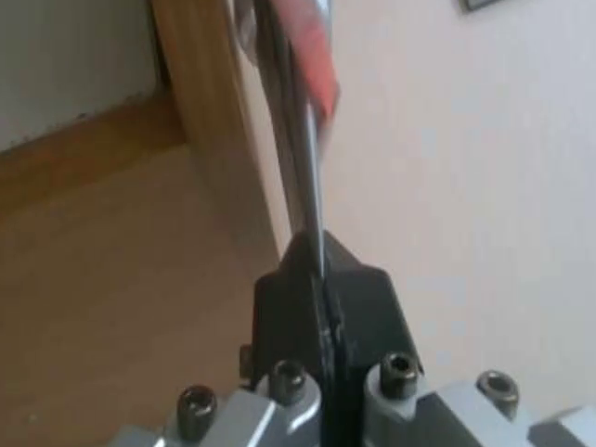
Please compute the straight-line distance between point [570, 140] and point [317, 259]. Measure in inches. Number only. 16.3
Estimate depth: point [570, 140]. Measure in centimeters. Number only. 45.0
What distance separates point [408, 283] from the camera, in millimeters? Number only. 421
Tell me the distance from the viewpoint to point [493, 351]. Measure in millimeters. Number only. 401
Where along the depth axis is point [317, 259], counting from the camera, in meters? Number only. 0.132
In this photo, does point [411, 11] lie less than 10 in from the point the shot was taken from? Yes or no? No.
